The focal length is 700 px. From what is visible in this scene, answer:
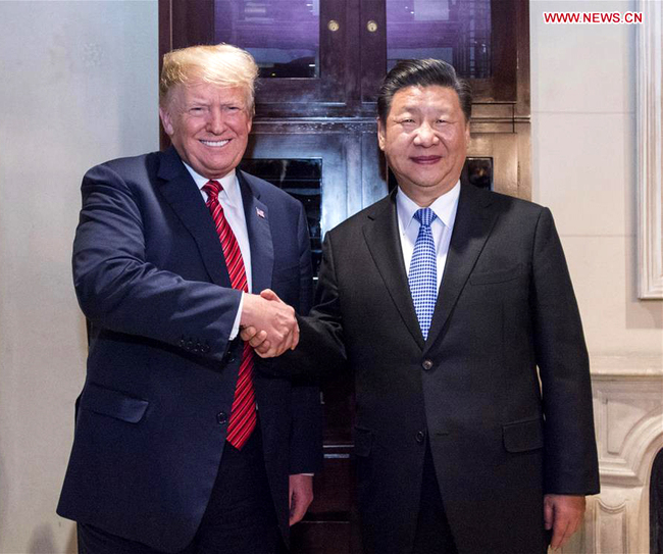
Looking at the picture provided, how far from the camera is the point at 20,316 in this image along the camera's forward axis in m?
2.33

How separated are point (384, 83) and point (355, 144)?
1.08 feet

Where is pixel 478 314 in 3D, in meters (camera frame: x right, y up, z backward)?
(0.34, -0.09, -1.60)

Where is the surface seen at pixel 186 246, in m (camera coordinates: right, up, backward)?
(-0.33, 0.07, -1.58)

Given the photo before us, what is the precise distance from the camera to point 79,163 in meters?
2.31

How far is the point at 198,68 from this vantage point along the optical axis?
167 cm

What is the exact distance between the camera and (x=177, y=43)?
6.91ft

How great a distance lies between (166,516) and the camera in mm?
1459

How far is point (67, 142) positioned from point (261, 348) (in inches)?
47.3

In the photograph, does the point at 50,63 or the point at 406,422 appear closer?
the point at 406,422

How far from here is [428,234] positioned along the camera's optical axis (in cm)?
171

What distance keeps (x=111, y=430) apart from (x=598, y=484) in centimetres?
109

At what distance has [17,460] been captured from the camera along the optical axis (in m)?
2.32

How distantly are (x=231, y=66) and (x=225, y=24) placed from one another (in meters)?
0.55

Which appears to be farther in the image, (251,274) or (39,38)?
(39,38)

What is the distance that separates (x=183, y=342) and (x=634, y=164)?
1.63 meters

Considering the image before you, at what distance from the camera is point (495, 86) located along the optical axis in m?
2.16

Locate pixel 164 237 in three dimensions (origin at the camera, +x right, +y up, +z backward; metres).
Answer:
(-0.38, 0.09, -1.58)

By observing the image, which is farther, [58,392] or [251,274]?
[58,392]

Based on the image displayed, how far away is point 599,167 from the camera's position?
2.29 meters

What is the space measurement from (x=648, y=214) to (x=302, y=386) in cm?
128
